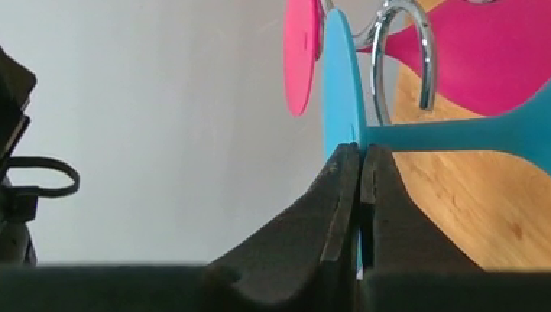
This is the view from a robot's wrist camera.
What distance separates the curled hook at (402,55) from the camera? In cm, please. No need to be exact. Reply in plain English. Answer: The camera sees the curled hook at (402,55) at a depth of 31 centimetres.
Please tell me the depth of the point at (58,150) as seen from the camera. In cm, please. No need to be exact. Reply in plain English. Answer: The estimated depth of the point at (58,150) from the camera is 87 centimetres.
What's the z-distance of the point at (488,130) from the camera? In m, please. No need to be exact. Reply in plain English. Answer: Looking through the camera, the point at (488,130) is about 0.17 metres away.
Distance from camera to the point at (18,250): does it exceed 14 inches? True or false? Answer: True.
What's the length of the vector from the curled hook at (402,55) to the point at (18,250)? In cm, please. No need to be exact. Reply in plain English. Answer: The distance from the curled hook at (402,55) to the point at (18,250) is 36 centimetres.
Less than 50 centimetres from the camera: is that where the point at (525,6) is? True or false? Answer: True.
